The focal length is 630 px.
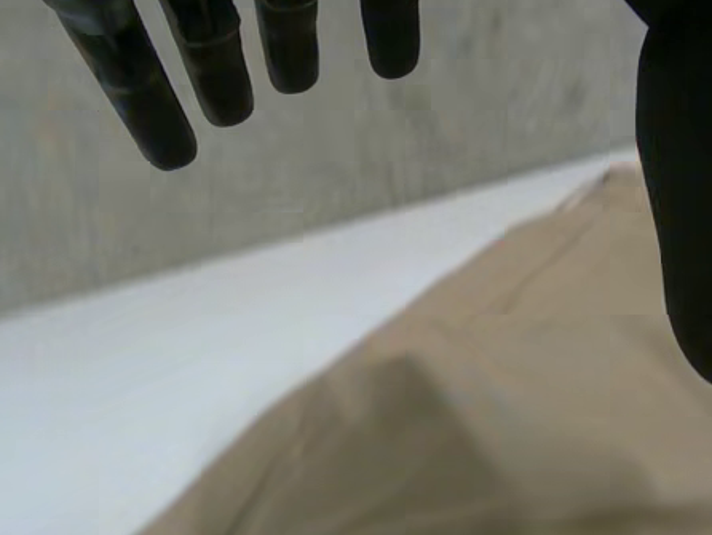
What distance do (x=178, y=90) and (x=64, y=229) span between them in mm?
174

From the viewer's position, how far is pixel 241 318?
52.9 cm

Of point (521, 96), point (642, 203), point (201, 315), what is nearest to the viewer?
point (642, 203)

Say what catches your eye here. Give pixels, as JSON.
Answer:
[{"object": "tan cloth", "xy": [500, 515]}]

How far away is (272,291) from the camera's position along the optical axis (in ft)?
1.861

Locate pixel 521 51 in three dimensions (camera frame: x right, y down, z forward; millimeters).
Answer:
(174, -227, 655)

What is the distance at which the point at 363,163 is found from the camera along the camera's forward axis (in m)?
0.662

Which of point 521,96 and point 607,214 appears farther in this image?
point 521,96

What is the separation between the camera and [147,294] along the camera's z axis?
61.3cm

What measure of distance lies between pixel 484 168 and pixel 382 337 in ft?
1.312

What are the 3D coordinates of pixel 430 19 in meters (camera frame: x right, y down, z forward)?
(0.075, -0.246, 0.629)

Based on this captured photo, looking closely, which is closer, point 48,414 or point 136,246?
point 48,414

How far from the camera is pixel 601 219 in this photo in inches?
15.41

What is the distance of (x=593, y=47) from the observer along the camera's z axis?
26.27 inches

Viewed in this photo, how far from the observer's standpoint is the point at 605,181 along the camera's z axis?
1.376 feet

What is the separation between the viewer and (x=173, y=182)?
63.3 centimetres

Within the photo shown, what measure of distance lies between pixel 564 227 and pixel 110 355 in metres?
0.366

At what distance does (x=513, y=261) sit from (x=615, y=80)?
1.336 feet
